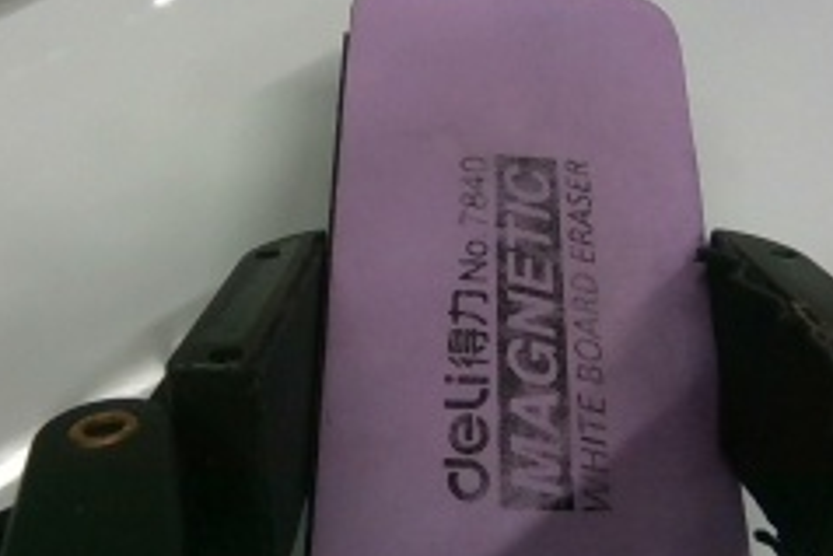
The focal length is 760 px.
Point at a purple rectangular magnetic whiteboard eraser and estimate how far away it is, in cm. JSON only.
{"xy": [530, 536], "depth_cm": 7.7}
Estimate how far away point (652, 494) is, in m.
0.081
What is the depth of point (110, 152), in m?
0.131
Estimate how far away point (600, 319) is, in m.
0.088
